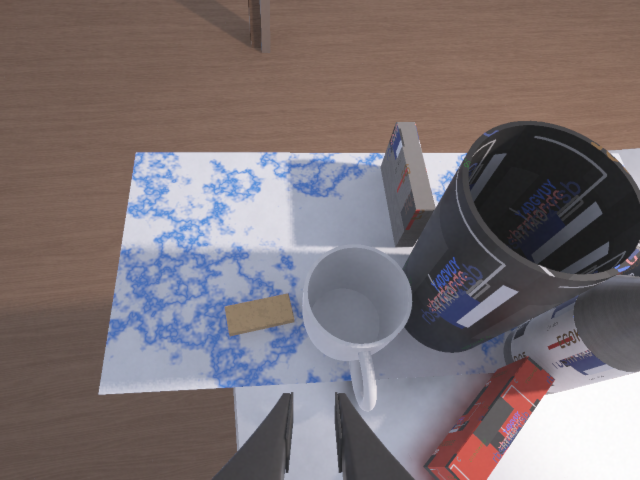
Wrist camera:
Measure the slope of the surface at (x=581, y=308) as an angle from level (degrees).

90°

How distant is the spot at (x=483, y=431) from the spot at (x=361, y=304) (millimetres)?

150 mm

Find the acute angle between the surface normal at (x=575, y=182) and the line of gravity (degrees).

89°

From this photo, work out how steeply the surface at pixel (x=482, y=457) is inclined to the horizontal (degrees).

0°

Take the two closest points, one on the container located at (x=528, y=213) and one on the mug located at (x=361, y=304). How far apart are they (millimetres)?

7 mm

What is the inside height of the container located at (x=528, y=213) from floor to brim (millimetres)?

193 mm

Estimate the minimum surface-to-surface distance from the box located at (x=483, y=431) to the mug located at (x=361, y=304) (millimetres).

64 mm

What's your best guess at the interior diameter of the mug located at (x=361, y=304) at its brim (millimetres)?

80 mm

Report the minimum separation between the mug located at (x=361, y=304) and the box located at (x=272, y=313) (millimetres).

10 mm

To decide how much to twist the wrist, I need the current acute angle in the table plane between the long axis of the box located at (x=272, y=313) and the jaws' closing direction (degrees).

14°

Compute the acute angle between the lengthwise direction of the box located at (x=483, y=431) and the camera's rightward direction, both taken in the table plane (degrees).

45°

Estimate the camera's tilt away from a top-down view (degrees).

28°

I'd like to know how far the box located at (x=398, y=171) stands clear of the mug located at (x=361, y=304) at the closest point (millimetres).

56 mm

